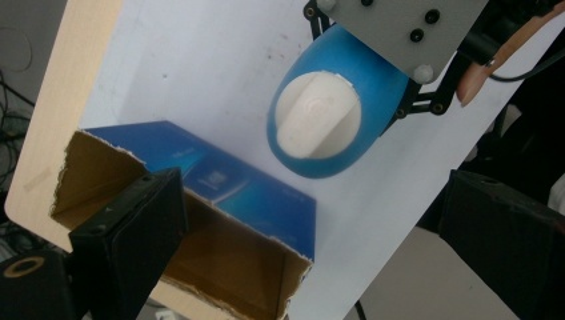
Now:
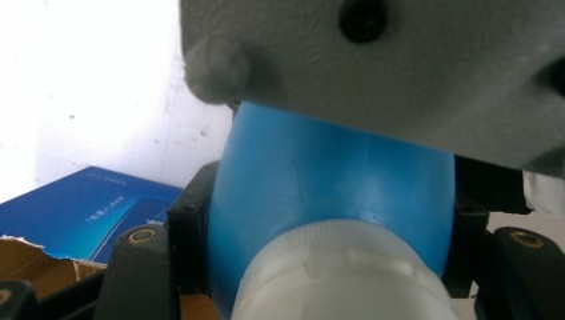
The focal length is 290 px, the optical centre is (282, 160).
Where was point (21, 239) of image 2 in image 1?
[130, 153]
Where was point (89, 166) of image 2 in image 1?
[165, 120]
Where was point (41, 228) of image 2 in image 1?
[141, 150]
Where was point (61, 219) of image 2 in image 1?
[153, 149]
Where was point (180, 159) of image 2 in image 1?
[243, 132]
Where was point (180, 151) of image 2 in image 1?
[245, 125]
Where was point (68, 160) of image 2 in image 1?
[149, 111]
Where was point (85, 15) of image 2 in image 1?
out of view
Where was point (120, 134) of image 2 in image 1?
[199, 99]
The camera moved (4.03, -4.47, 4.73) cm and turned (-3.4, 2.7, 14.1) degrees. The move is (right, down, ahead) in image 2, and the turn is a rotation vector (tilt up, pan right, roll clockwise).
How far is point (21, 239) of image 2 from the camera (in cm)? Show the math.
Match in image 1: (130, 153)
Lens distortion: small
Corrected for the turn = (130, 153) rotated by (3.4, -2.7, -14.1) degrees = (113, 175)
Disparity in x = 113 - 21 = 92 px
Pixels from centre = 113 - 282 = -169 px
Depth = (focal length × move right - pixels from centre × move ahead) / disparity = (290 × 4.03 - (-169) × 4.73) / 92 = (1168.7 - (-799.37)) / 92 = 1968.07 / 92 = 21.4 cm
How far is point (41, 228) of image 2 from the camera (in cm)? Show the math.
Match in image 1: (141, 150)
Lens distortion: small
Corrected for the turn = (141, 150) rotated by (3.4, -2.7, -14.1) degrees = (124, 170)
Disparity in x = 124 - 41 = 83 px
Pixels from centre = 124 - 282 = -158 px
Depth = (focal length × move right - pixels from centre × move ahead) / disparity = (290 × 4.03 - (-158) × 4.73) / 83 = (1168.7 - (-747.34)) / 83 = 1916.04 / 83 = 23.1 cm
